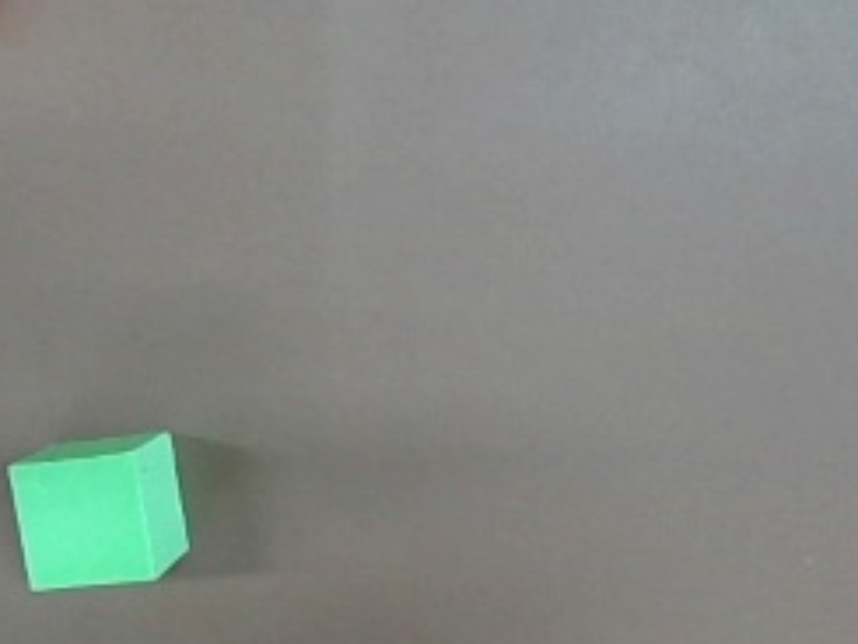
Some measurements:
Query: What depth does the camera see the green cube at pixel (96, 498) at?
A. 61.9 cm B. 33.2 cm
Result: A
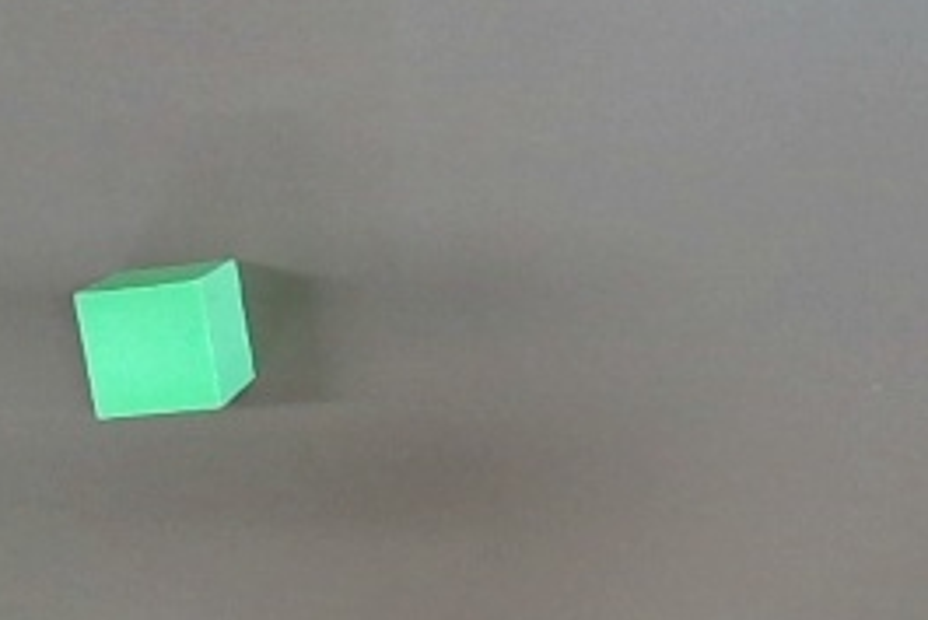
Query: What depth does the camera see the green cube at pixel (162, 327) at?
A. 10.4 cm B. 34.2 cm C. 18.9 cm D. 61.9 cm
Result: D
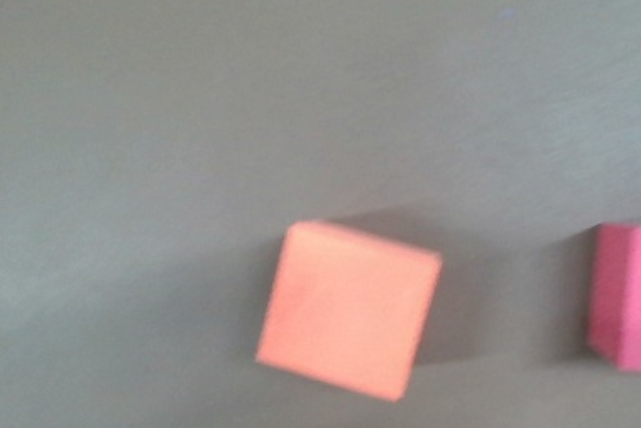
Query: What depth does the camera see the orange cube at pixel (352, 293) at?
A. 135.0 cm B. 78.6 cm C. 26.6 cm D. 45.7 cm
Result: C
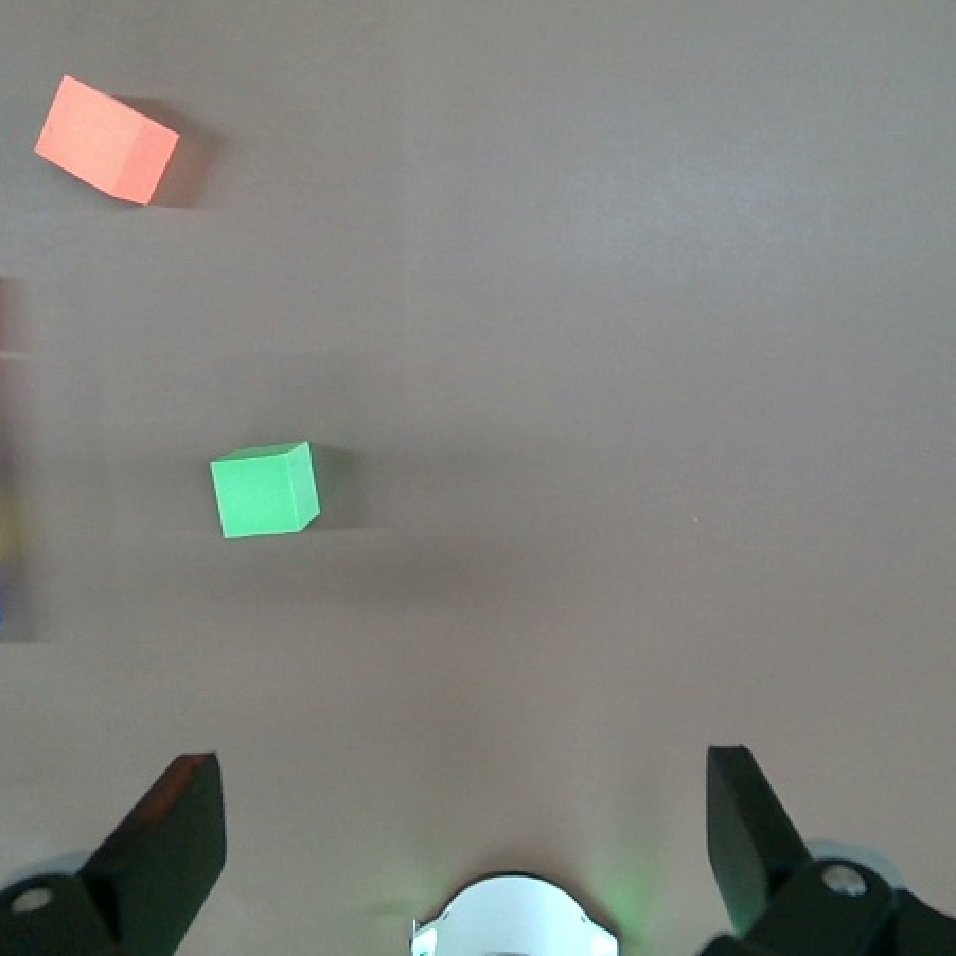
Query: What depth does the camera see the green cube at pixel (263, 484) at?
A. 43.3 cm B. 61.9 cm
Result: B
